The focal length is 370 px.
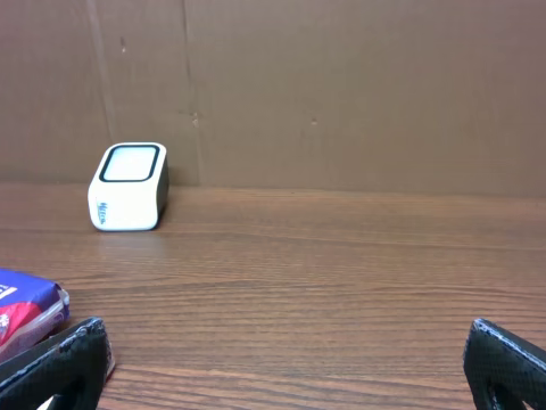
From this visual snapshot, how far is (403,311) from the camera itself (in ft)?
1.20

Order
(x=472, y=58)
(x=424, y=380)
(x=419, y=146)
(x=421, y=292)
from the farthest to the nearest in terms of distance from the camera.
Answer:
(x=419, y=146)
(x=472, y=58)
(x=421, y=292)
(x=424, y=380)

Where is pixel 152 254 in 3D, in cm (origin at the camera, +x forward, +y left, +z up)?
(46.1, 14.8, -6.1)

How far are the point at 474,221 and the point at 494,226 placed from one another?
0.03 metres

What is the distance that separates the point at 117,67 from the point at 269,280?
41.6cm

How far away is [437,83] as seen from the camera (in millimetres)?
548

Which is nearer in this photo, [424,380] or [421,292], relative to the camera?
[424,380]

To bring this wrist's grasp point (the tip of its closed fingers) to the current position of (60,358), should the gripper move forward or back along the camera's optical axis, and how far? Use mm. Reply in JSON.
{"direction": "back", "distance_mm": 17}

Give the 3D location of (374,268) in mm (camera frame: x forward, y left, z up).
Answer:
(433, -121, -75)

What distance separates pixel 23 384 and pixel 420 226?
20.55 inches

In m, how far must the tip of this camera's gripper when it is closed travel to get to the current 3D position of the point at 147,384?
0.25

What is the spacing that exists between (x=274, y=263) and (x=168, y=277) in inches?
4.79

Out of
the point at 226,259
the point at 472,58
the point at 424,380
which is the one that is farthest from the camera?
the point at 472,58

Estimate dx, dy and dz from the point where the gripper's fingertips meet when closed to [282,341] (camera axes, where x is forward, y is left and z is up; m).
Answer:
(0.237, -0.006, -0.088)

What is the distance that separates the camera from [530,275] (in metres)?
0.42

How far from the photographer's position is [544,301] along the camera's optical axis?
37.8cm

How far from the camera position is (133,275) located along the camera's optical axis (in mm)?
422

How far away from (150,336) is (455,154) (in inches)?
20.62

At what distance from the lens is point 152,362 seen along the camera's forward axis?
31.2 cm

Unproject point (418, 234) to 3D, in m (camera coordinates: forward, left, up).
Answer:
(0.502, -0.200, -0.040)

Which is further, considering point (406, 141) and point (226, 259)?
point (406, 141)

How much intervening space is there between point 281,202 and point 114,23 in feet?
1.21

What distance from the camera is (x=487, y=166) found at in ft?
1.96

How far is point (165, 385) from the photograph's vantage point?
11.51 inches

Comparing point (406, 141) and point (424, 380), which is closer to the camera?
point (424, 380)

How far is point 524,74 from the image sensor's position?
531 millimetres

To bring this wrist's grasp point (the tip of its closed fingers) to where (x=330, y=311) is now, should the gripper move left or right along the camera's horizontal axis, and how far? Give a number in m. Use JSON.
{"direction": "right", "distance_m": 0.055}
